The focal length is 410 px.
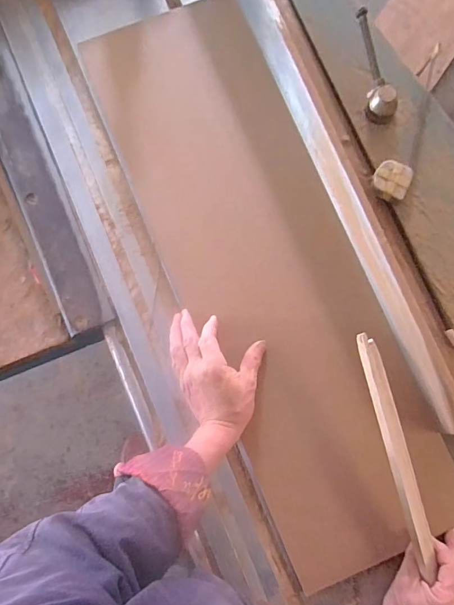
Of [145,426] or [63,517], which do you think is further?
[145,426]

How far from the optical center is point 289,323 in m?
0.547

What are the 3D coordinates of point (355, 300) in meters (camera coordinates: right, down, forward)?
(0.172, 0.002, 0.553)

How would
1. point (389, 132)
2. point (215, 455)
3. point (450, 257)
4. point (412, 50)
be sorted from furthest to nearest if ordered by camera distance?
point (412, 50), point (389, 132), point (450, 257), point (215, 455)

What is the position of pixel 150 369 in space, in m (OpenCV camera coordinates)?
(-0.103, 0.097, 0.561)

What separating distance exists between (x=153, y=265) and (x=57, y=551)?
14.88 inches

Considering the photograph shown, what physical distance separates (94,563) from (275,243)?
427mm

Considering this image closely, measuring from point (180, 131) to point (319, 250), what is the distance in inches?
9.95

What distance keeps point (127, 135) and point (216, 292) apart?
255 millimetres

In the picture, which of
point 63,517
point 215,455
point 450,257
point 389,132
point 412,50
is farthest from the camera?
point 412,50

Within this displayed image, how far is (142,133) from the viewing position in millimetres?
634

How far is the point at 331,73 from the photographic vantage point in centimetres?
60.9

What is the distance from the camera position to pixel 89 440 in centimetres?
133.0

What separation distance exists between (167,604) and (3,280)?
51.7cm

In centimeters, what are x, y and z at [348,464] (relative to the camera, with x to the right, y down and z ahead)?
(15.7, 21.2, 49.8)

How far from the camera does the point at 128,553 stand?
0.324 m

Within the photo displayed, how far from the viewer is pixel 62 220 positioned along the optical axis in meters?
0.614

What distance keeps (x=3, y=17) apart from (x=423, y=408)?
2.681 ft

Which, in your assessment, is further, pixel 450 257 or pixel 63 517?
pixel 450 257

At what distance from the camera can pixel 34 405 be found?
137.2 cm

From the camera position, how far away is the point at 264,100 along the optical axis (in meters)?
0.634

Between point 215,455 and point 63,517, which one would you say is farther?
point 215,455

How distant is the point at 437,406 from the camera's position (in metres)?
0.492
